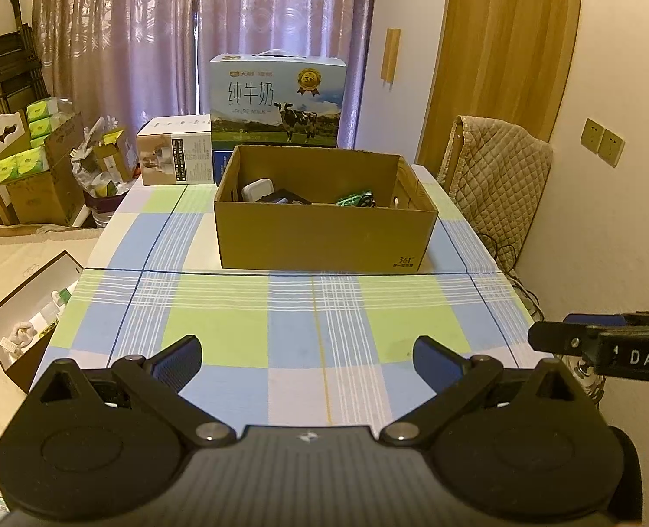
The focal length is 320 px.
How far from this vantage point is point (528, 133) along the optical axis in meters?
0.825

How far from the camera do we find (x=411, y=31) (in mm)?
835

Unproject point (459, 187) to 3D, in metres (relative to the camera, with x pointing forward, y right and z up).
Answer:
(0.892, 0.406, 0.227)

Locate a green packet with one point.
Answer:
(356, 200)

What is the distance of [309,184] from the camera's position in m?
0.652

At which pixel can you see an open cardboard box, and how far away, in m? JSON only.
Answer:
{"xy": [326, 237], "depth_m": 0.484}

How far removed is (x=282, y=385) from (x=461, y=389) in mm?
330

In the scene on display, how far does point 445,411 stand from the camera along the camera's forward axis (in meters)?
0.068

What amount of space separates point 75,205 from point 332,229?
120.7cm

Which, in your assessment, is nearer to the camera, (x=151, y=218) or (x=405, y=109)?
(x=151, y=218)

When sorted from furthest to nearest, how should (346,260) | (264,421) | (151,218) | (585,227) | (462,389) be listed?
(585,227), (151,218), (346,260), (264,421), (462,389)

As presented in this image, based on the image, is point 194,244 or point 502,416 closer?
point 502,416

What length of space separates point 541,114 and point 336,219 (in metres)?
0.896

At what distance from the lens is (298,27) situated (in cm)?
124.3

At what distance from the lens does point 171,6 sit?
1052mm

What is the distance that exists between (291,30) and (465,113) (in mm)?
992

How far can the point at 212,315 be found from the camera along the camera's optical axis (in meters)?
0.442

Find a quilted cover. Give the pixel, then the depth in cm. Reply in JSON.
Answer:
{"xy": [499, 167], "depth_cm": 86.6}

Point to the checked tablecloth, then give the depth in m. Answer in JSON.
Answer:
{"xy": [300, 323], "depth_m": 0.452}

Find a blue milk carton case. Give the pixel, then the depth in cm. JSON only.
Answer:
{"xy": [278, 102], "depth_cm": 59.0}

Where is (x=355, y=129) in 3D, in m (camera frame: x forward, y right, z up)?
(1.616, 0.171, 0.711)

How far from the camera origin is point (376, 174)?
0.644 metres

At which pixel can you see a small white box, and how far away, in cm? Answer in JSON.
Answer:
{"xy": [176, 152], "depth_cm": 63.7}
